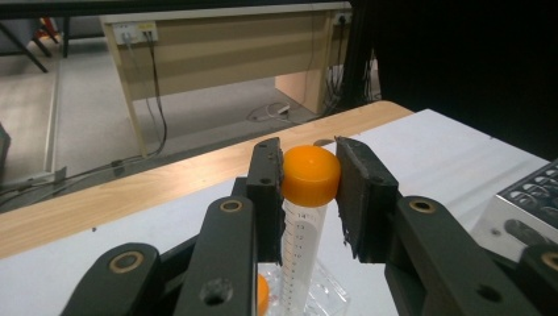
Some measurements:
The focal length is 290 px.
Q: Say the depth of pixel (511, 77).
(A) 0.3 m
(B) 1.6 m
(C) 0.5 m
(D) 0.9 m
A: D
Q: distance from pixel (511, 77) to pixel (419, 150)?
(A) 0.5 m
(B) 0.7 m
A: B
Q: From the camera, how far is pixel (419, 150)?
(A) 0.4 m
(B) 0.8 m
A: A
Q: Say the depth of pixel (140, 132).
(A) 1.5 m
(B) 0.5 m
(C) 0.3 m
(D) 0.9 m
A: A
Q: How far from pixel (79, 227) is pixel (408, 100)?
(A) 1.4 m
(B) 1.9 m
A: A
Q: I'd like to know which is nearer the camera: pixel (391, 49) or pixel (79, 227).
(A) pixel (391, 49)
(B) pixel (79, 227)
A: B
